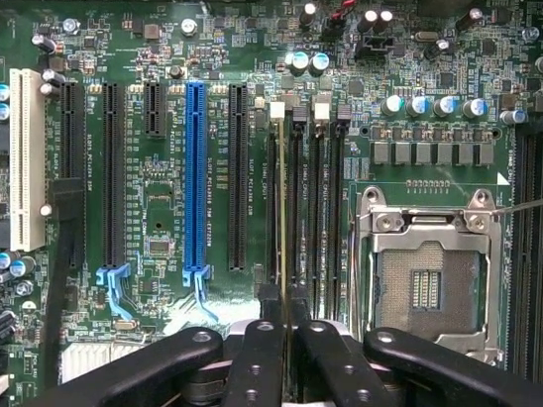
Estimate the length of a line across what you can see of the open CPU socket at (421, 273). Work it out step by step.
Actual span ≈ 7.0 cm
Edge pixels: (364, 273), (500, 275)
Apparent span = √((500 - 364)² + (275 - 273)²) = 136 px
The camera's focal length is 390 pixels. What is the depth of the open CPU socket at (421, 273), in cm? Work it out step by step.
Depth = focal length · actual span / apparent span = 390 · 7.0 / 136 = 20.1 cm
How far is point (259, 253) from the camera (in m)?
0.197
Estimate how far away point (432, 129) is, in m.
0.195
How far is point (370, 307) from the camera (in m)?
0.196
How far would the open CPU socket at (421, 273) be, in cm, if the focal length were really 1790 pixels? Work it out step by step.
Depth = focal length · actual span / apparent span = 1790 · 7.0 / 136 = 92.1 cm
